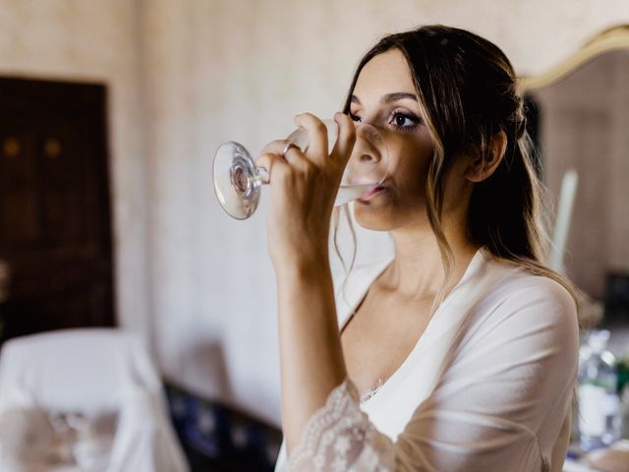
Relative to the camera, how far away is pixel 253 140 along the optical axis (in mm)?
3043

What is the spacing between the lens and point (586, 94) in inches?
70.9

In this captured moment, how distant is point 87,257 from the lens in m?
3.71

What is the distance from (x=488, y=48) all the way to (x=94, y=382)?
8.28ft

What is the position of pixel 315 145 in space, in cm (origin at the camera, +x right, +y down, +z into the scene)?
(0, -9, 66)

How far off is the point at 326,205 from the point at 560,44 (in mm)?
1463

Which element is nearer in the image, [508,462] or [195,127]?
[508,462]

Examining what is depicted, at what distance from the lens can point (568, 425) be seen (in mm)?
834

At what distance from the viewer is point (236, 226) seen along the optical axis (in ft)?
10.6

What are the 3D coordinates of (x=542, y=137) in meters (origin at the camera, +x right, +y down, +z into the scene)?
(0.66, -0.29, 1.88)

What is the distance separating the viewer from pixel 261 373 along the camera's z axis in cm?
313

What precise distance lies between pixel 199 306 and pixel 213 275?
0.24 meters

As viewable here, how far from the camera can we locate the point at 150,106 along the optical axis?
385 centimetres

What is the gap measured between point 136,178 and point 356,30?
6.30ft

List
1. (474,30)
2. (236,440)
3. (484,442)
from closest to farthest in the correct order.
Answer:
1. (484,442)
2. (474,30)
3. (236,440)

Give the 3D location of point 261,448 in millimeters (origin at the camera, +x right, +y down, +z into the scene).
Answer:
(-253, 1025, 3143)

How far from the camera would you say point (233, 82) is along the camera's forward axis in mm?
3178

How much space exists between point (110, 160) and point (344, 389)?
3.42m

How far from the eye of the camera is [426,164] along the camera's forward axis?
0.84 m

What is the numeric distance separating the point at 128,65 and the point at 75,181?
0.75 meters

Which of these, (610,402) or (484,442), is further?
(610,402)

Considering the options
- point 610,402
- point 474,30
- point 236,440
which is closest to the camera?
point 610,402

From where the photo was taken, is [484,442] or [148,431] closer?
[484,442]
